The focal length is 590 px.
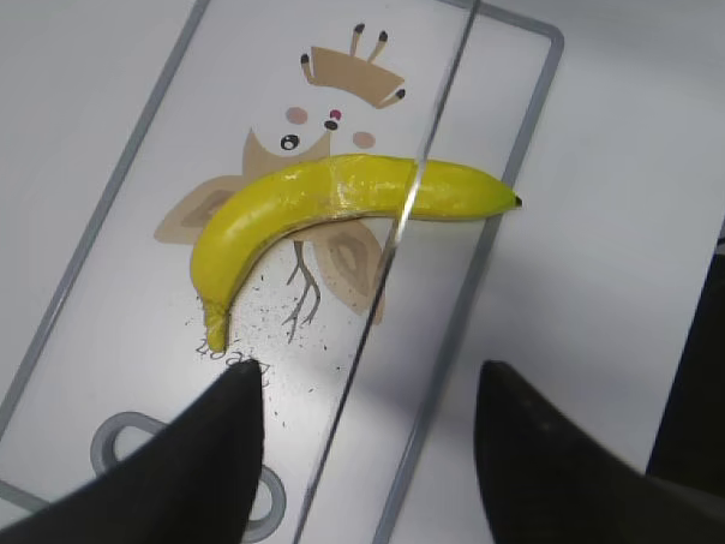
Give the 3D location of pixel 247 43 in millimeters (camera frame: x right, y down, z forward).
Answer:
(-69, -137, 351)

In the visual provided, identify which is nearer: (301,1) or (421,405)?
(421,405)

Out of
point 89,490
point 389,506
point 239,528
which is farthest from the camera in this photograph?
point 389,506

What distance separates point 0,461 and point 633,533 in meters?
0.353

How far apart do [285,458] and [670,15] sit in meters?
0.341

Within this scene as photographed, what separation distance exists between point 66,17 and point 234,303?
0.208 m

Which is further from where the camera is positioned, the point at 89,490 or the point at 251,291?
the point at 251,291

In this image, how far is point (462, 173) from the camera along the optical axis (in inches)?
12.28

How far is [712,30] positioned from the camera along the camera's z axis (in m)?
0.349

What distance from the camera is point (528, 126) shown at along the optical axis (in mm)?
346

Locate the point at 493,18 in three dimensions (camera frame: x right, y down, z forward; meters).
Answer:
(0.080, -0.153, 0.354)

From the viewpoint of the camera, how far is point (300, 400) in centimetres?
32.7

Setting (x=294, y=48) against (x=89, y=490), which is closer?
(x=89, y=490)

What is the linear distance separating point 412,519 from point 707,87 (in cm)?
30.0

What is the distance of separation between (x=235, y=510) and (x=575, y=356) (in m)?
0.271

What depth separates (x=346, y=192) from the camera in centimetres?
31.1

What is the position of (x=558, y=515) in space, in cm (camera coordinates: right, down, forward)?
(2.6, 3.2, 7.9)

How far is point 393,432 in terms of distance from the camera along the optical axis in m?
0.324

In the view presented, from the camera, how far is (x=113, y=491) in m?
0.074

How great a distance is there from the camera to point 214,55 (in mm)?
350

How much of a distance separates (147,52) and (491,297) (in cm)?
25.3

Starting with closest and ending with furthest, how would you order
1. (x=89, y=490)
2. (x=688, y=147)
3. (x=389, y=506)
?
(x=89, y=490) → (x=389, y=506) → (x=688, y=147)

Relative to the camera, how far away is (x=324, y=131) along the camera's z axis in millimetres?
345
